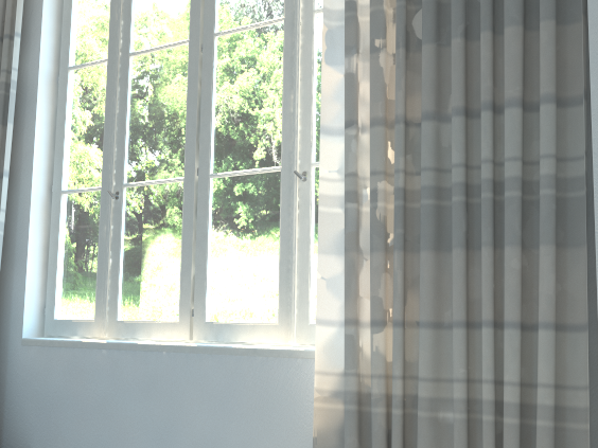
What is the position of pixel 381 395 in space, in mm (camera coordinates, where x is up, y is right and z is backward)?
(-545, 262, -3022)

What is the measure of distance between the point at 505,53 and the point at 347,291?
928 millimetres

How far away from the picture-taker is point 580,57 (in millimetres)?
2766

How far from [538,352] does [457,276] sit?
1.13 feet

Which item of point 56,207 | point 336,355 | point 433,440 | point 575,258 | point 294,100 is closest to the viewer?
point 575,258

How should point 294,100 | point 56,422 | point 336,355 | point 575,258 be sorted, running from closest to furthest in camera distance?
point 575,258 < point 336,355 < point 294,100 < point 56,422

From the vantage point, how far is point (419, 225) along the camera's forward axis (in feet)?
10.1

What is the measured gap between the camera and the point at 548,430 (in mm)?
2652

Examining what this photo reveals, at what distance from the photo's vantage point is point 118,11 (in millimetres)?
4341

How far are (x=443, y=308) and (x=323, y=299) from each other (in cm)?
44

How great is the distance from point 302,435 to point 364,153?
102 centimetres

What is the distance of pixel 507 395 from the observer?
8.99ft

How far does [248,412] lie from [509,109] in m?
1.50

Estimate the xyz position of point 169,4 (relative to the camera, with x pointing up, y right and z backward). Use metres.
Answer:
(0.98, -0.58, -4.15)

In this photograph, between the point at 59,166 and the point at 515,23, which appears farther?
the point at 59,166

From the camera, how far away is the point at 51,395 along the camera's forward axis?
4238 millimetres

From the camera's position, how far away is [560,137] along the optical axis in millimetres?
2782

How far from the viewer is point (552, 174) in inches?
107

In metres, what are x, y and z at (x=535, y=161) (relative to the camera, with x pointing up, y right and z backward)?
(0.19, 0.72, -2.83)

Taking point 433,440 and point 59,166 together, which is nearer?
point 433,440

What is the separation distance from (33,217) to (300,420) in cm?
183

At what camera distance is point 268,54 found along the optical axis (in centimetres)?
375

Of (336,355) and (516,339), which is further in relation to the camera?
(336,355)
